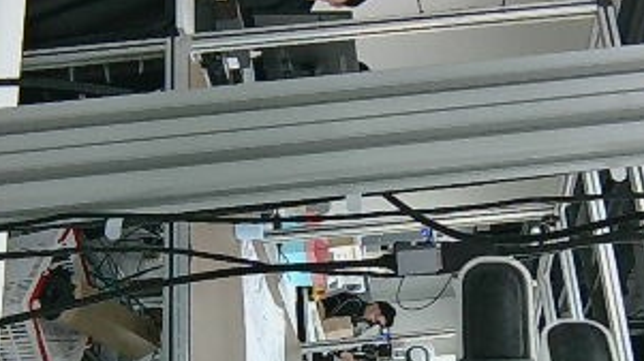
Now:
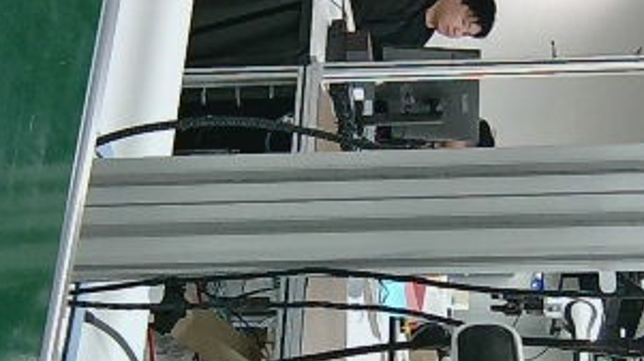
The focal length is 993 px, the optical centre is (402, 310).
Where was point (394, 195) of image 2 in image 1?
[147, 136]
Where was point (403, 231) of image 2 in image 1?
[158, 170]
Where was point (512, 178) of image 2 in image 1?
[260, 111]
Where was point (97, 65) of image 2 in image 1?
out of view
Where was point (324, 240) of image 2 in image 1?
[81, 185]
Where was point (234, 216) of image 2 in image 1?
out of view
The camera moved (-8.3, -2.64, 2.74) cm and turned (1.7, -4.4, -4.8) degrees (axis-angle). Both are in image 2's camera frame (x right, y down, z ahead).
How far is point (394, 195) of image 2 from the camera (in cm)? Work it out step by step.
Same point in image 1: (147, 136)
Lens distortion: small
With the camera's turn undone = (147, 136) rotated by (-1.7, 4.4, 4.8) degrees = (242, 152)
Shift in x = 242 - 394 = -152 px
Pixels from centre = 242 - 402 = -160 px
Depth = (focal length × move right - pixels from centre × move ahead) / shift = (993 × (-8.3) - (-160) × 2.74) / (-152) = (-8241.9 - (-438.4)) / (-152) = -7803.5 / (-152) = 51.3 cm
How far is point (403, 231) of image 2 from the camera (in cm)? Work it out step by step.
Same point in image 1: (158, 170)
Lens distortion: small
With the camera's turn undone = (158, 170) rotated by (-1.7, 4.4, 4.8) degrees = (249, 185)
Shift in x = 249 - 403 = -154 px
Pixels from centre = 249 - 402 = -153 px
Depth = (focal length × move right - pixels from centre × move ahead) / shift = (993 × (-8.3) - (-153) × 2.74) / (-154) = (-8241.9 - (-419.22)) / (-154) = -7822.68 / (-154) = 50.8 cm
